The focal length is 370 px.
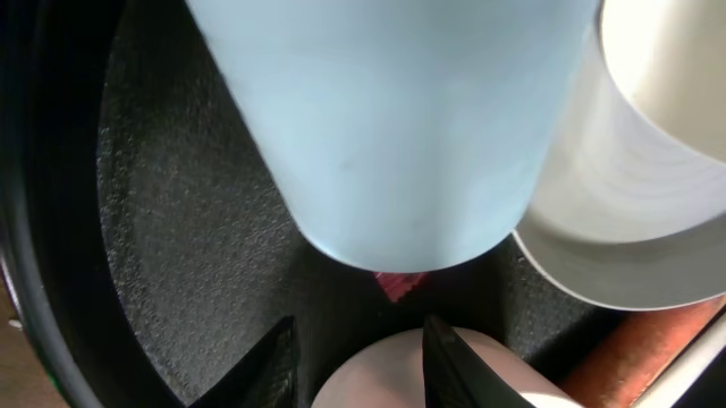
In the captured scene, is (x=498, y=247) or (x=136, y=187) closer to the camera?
(x=136, y=187)

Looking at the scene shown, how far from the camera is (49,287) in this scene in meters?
0.10

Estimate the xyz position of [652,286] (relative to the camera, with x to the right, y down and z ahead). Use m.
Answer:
(0.127, 0.036, 0.160)

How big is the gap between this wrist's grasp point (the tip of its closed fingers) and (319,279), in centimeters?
4.4

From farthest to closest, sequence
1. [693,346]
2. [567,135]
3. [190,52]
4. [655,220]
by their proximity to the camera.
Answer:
[693,346]
[655,220]
[567,135]
[190,52]

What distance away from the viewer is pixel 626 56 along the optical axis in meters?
0.12

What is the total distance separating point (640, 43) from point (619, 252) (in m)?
0.08

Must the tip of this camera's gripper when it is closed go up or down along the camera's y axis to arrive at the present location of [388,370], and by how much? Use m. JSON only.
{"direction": "down", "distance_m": 0.023}

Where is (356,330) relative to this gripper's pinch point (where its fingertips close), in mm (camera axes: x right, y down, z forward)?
(-2, 17, 53)

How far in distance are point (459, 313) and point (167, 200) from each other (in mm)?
120

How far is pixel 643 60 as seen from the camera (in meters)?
0.13

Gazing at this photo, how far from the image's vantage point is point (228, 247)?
12.4 cm

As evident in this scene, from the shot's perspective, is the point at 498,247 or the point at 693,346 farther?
the point at 693,346

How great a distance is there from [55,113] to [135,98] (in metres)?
0.02

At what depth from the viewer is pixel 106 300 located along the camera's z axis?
0.12 meters

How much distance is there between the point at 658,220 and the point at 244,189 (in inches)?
6.68

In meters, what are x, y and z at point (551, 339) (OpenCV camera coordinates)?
(0.089, 0.064, 0.174)

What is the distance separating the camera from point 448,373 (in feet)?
0.23

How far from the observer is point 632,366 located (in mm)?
164

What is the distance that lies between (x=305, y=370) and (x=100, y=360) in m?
0.07

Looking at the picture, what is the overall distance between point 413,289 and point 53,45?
0.430 ft

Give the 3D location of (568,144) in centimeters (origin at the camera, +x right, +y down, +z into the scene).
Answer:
(7.4, -2.2, 13.3)

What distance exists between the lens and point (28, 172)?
9.0 cm

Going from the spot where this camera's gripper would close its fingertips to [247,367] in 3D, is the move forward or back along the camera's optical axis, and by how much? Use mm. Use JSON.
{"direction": "back", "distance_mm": 28}

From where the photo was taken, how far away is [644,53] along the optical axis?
0.412 feet

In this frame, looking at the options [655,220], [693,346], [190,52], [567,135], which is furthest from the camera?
[693,346]

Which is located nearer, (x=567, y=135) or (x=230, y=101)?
(x=230, y=101)
